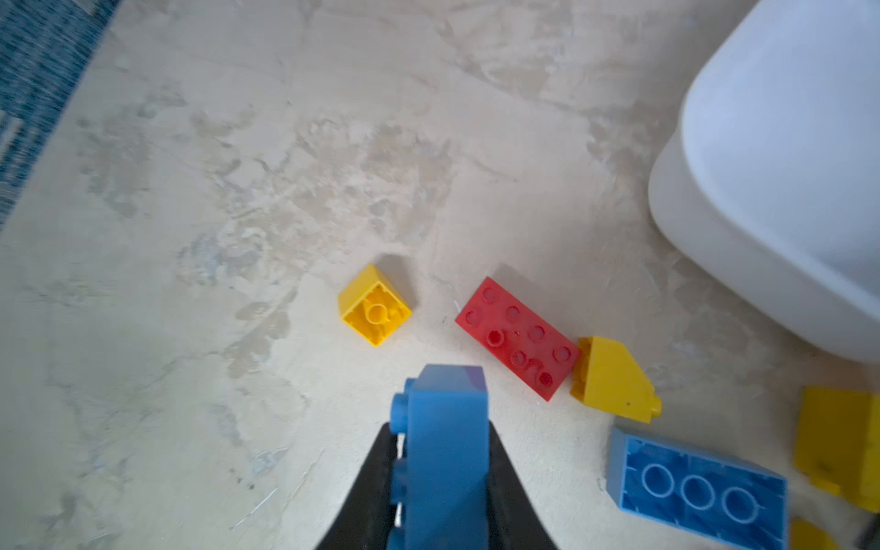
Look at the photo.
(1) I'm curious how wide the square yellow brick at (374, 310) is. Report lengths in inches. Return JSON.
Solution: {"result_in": 1.5}
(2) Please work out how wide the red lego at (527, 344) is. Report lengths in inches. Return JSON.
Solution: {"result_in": 1.2}
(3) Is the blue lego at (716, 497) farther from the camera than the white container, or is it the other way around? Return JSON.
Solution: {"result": "white container"}
